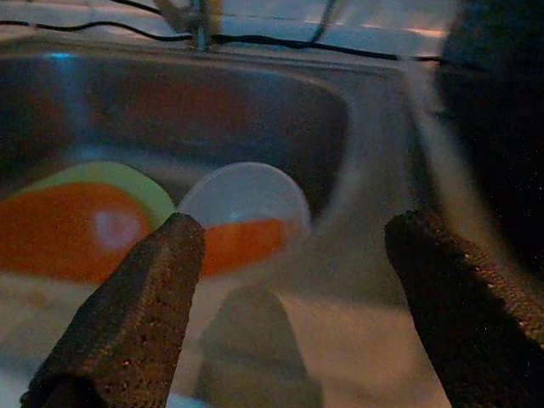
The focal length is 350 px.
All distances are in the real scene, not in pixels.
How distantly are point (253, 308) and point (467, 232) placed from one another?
0.361ft

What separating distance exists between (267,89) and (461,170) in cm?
26.9

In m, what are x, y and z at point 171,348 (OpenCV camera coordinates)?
(-0.021, 0.032, 0.072)

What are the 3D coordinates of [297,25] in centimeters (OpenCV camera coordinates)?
(3.6, -24.0, 46.3)

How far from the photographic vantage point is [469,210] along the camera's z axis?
17.9 centimetres

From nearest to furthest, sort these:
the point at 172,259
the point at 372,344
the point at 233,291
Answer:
the point at 172,259, the point at 372,344, the point at 233,291

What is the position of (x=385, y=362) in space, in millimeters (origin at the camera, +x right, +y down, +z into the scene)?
(36, 51, 106)

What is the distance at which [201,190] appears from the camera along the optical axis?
15.55 inches

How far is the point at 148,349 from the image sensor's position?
6.3 centimetres

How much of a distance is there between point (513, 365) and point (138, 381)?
0.066 m

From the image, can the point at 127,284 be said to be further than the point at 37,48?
No

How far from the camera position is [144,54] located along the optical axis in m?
0.457

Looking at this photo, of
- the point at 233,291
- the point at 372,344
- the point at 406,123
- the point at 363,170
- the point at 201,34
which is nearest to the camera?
the point at 372,344

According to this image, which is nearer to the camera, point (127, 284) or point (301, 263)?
point (127, 284)

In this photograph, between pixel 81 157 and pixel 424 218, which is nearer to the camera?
pixel 424 218

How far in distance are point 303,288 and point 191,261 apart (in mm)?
61

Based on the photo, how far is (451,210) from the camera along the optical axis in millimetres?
180

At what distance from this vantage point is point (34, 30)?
0.538m

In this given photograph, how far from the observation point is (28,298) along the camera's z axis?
127 mm

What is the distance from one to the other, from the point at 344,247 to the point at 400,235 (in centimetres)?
6.4

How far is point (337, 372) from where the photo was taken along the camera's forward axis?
104 mm

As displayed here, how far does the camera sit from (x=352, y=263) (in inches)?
5.78

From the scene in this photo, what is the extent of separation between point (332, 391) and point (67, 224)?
0.421m
